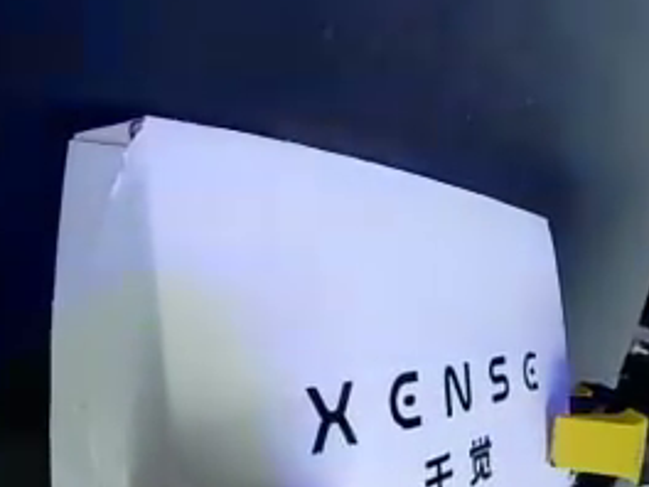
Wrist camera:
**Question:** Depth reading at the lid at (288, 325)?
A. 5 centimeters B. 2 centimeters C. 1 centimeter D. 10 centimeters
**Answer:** D

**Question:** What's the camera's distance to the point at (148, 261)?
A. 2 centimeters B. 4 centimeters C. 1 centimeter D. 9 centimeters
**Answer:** D

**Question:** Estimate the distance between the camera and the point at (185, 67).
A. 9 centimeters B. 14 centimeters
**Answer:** B

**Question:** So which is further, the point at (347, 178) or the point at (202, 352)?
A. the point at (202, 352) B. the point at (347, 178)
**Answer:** B

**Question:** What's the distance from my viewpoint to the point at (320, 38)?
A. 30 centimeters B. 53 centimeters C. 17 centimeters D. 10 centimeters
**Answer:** C

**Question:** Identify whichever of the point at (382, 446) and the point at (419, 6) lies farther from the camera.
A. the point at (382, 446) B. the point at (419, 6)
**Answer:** B

